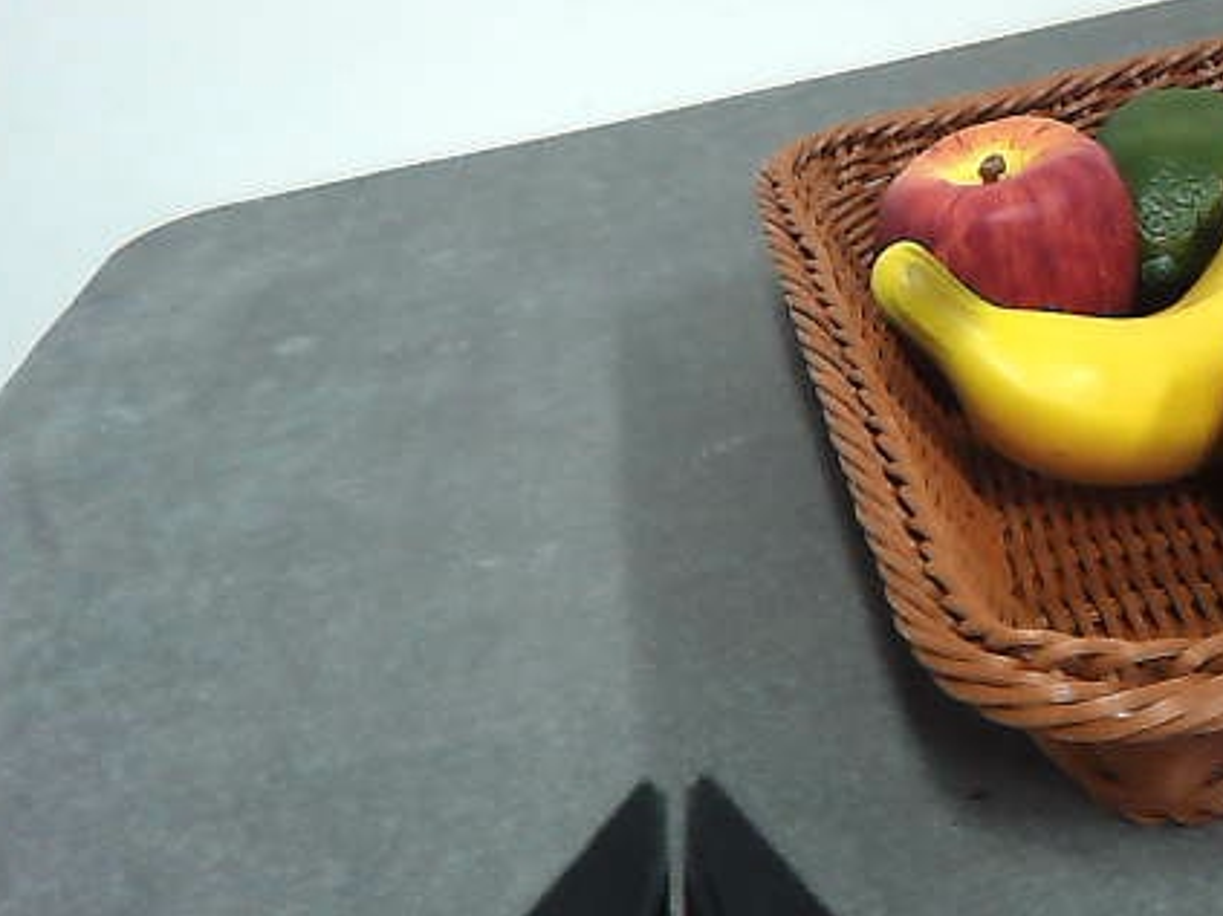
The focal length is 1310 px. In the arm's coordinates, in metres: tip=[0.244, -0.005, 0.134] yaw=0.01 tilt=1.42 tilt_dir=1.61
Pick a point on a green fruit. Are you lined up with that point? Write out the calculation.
Green fruit: at (1183, 169)
Spot straight below the gripper: below the image
Gap right in the image ≈ 0.136 m
Gap up in the image ≈ 0.279 m
Image right, in the arm's axes = (cos(yaw), sin(yaw)) = (cos(0.01), sin(0.01)) = (1.000, 0.010)
Image up, in the arm's axes = (-sin(yaw), cos(yaw)) = (-0.010, 1.000)
Move = gap right × image right + gap up × image up = 0.136 × (1.000, 0.010) + 0.279 × (-0.010, 1.000) = (0.133, 0.280) m
Target = tip + move = (0.244, -0.005) + (0.133, 0.280) = (0.377, 0.275) m
Distance to move = √(0.133² + 0.280²) = 0.310 m
Lined up (within 0.02 m)? 0.310 ≥ 0.02, so no
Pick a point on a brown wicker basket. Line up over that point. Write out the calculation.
Brown wicker basket: at (1091, 648)
Spot straight below the gripper: below the image
Gap right in the image ≈ 0.055 m
Gap up in the image ≈ 0.076 m
Image right, in the arm's axes = (cos(yaw), sin(yaw)) = (cos(0.01), sin(0.01)) = (1.000, 0.010)
Image up, in the arm's axes = (-sin(yaw), cos(yaw)) = (-0.010, 1.000)
Move = gap right × image right + gap up × image up = 0.055 × (1.000, 0.010) + 0.076 × (-0.010, 1.000) = (0.054, 0.077) m
Target = tip + move = (0.244, -0.005) + (0.054, 0.077) = (0.298, 0.072) m
Distance to move = √(0.054² + 0.077²) = 0.094 m
Lined up to begin with (within 0.02 m)? 0.094 ≥ 0.02, so no
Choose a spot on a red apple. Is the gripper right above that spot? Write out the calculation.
Red apple: at (1010, 215)
Spot straight below the gripper: below the image
Gap right in the image ≈ 0.078 m
Gap up in the image ≈ 0.232 m
Image right, in the arm's axes = (cos(yaw), sin(yaw)) = (cos(0.01), sin(0.01)) = (1.000, 0.010)
Image up, in the arm's axes = (-sin(yaw), cos(yaw)) = (-0.010, 1.000)
Move = gap right × image right + gap up × image up = 0.078 × (1.000, 0.010) + 0.232 × (-0.010, 1.000) = (0.076, 0.233) m
Target = tip + move = (0.244, -0.005) + (0.076, 0.233) = (0.320, 0.228) m
Distance to move = √(0.076² + 0.233²) = 0.245 m
Lined up (within 0.02 m)? 0.245 ≥ 0.02, so no
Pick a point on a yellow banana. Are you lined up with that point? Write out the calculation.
Yellow banana: at (1207, 287)
Spot straight below the gripper: below the image
Gap right in the image ≈ 0.119 m
Gap up in the image ≈ 0.213 m
Image right, in the arm's axes = (cos(yaw), sin(yaw)) = (cos(0.01), sin(0.01)) = (1.000, 0.010)
Image up, in the arm's axes = (-sin(yaw), cos(yaw)) = (-0.010, 1.000)
Move = gap right × image right + gap up × image up = 0.119 × (1.000, 0.010) + 0.213 × (-0.010, 1.000) = (0.117, 0.214) m
Target = tip + move = (0.244, -0.005) + (0.117, 0.214) = (0.361, 0.209) m
Distance to move = √(0.117² + 0.214²) = 0.244 m
Lined up (within 0.02 m)? 0.244 ≥ 0.02, so no
